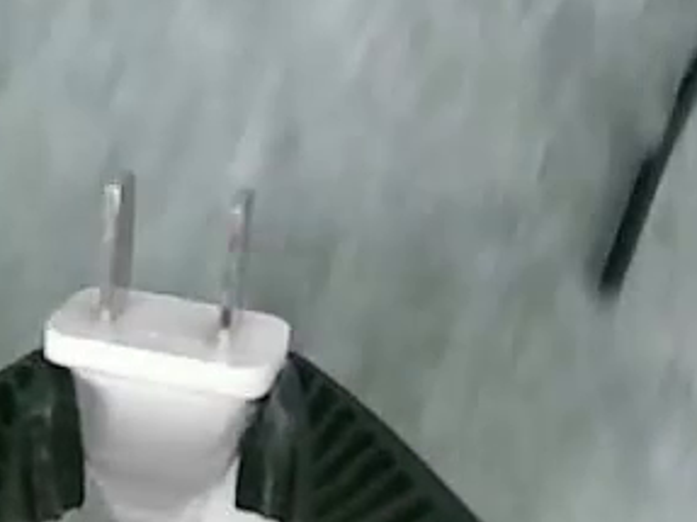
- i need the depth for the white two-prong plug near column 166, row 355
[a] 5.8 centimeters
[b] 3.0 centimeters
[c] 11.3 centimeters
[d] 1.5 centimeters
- c
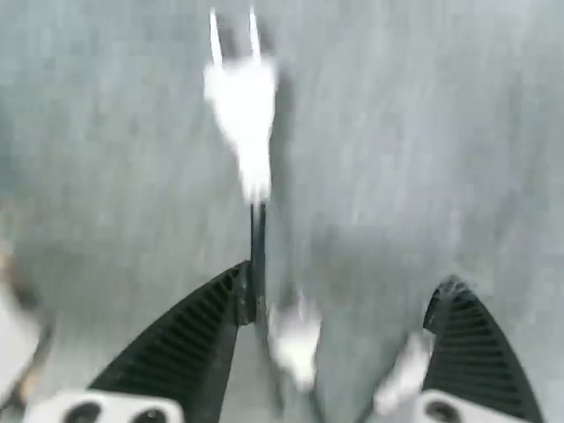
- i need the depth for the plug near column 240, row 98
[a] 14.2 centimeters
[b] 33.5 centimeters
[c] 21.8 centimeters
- a
